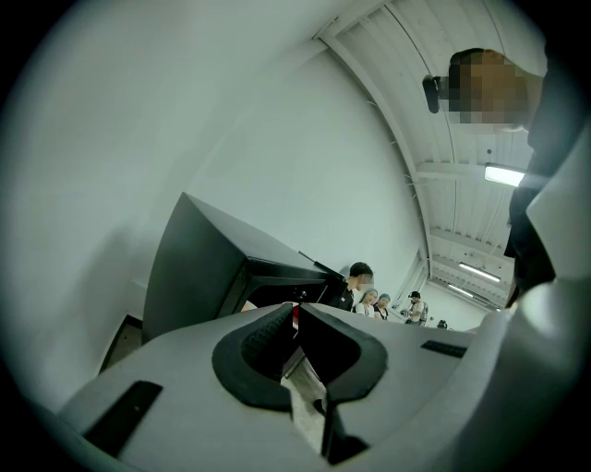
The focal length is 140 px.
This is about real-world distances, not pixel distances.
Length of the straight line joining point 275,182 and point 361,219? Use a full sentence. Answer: A string stretched from point 275,182 to point 361,219 would measure 967 mm.
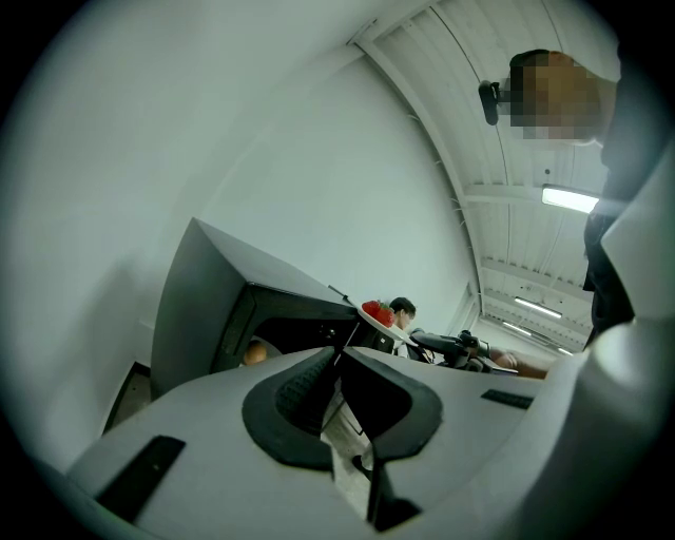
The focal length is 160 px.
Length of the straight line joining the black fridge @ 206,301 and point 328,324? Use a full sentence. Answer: A string stretched from the black fridge @ 206,301 to point 328,324 would measure 314 mm.
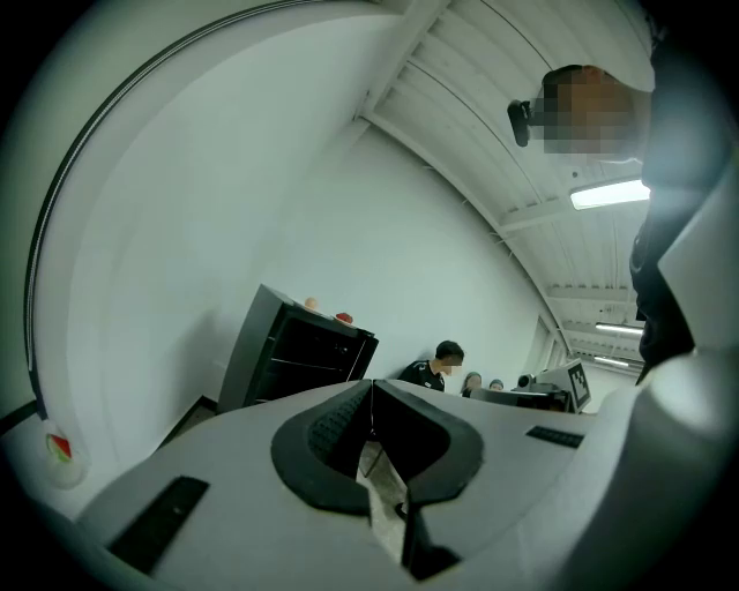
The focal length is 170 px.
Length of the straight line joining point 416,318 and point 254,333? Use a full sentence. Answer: A string stretched from point 416,318 to point 254,333 would measure 1264 mm.
